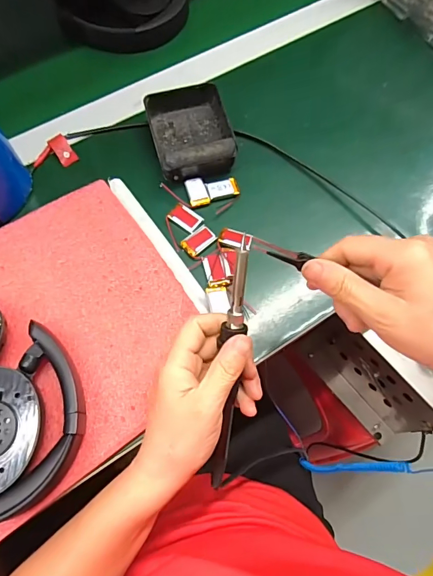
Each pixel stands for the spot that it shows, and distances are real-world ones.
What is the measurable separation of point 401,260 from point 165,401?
171 mm

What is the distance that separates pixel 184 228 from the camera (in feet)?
1.291

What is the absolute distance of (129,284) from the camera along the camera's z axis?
1.198 ft

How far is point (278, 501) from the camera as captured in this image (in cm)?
42.8

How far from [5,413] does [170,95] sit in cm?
34.8

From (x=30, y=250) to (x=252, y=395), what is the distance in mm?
241

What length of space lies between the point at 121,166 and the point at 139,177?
0.079ft

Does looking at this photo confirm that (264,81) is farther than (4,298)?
Yes

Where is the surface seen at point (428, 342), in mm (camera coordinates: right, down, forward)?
(121, 31, 233)

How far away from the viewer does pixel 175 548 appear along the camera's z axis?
1.086 feet

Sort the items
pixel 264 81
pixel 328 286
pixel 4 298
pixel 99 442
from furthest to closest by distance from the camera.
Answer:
pixel 264 81 → pixel 4 298 → pixel 99 442 → pixel 328 286

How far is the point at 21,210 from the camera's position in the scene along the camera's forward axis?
1.294ft

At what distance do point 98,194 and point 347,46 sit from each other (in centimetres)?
36.4

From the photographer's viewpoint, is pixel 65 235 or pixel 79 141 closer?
pixel 65 235

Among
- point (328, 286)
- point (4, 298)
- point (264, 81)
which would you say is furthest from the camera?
point (264, 81)

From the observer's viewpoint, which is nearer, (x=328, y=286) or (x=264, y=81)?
(x=328, y=286)

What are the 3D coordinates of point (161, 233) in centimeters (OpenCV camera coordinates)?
(-5.3, -5.3, 39.4)

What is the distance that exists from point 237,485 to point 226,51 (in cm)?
50.1

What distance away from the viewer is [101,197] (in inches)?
15.63

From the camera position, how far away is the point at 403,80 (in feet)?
1.667

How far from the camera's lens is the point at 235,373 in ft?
0.885

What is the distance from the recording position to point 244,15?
0.544 m

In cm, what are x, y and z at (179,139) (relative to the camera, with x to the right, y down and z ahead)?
(-3.9, -15.8, 43.4)
